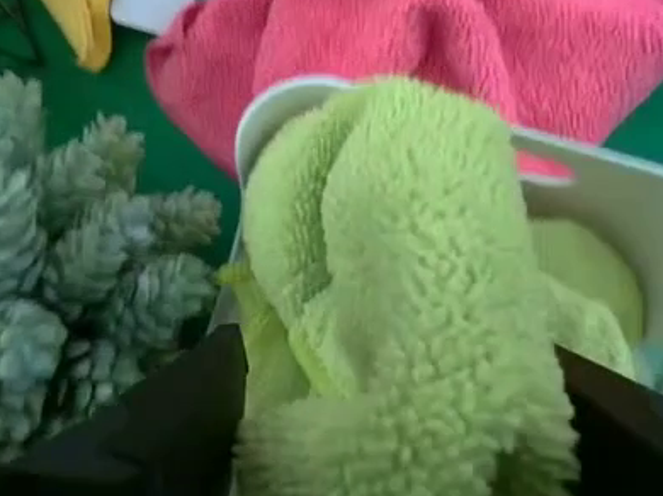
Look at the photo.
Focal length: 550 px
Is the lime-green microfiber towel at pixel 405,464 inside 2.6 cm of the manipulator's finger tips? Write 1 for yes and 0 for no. 0
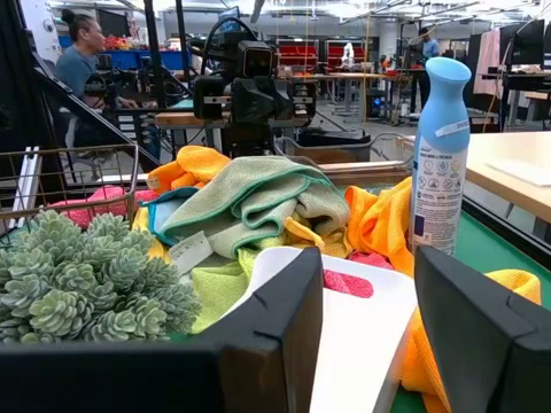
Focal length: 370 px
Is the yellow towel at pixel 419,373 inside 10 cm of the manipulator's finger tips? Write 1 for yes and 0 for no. 0
